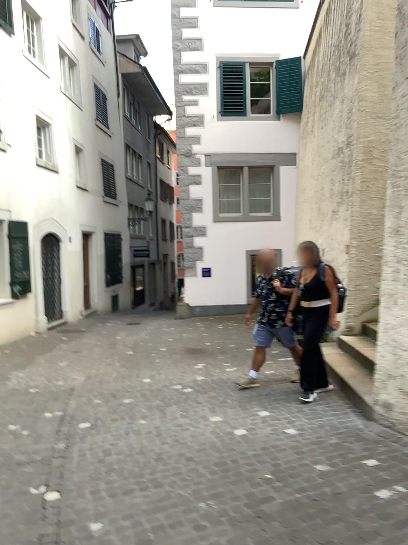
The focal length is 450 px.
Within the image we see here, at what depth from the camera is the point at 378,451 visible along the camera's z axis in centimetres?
327

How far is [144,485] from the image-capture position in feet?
10.6

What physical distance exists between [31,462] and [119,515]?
140cm

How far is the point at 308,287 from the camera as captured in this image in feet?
15.5

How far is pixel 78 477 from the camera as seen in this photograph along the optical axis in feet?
11.6

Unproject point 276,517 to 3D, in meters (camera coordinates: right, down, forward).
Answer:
(0.42, 1.44, 2.61)

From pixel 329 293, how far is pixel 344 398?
1038 millimetres

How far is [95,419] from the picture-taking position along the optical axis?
4.93 metres

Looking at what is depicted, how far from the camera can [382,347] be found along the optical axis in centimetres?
387

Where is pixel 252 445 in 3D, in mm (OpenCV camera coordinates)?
(402, 1437, 3664)

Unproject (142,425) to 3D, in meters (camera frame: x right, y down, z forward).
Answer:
(-0.61, 1.59, 4.54)

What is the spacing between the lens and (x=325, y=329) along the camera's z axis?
468 cm

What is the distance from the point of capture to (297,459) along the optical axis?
3277mm

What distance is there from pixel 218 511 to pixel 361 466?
102 cm

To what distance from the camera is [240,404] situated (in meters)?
4.77
